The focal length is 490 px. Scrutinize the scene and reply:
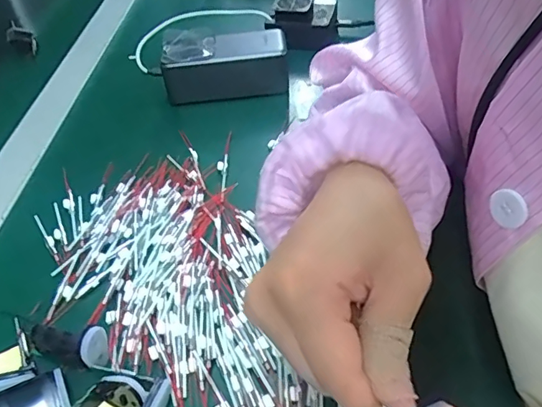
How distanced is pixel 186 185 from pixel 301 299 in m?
0.27

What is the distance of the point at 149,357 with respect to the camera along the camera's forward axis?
0.33 meters

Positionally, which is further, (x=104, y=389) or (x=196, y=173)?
(x=196, y=173)

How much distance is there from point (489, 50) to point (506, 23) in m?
0.02

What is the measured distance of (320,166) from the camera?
24.4cm

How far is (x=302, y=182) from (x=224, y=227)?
159 millimetres

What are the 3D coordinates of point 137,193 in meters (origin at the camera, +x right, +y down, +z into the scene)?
(-0.117, -0.008, 0.430)

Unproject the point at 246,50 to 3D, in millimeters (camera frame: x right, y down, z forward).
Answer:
(-25, -159, 509)

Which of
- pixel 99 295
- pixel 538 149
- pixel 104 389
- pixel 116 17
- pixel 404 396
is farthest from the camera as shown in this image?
pixel 116 17

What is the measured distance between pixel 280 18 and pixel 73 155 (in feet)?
0.91

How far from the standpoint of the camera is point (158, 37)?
0.55 m

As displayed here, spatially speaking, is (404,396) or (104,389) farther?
(104,389)

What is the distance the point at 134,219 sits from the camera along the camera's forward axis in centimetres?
40.4

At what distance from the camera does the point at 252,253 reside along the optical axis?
378mm

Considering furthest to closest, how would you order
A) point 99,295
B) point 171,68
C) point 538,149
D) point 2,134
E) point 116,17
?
1. point 2,134
2. point 116,17
3. point 171,68
4. point 99,295
5. point 538,149

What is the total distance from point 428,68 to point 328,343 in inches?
7.52

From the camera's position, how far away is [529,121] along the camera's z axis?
0.738 feet

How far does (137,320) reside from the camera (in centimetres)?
34.1

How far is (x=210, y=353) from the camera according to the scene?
0.32 metres

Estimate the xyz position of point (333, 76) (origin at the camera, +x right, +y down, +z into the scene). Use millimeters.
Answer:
(48, -96, 374)

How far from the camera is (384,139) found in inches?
9.22

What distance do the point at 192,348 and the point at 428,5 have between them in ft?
0.84

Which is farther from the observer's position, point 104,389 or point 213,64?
point 213,64
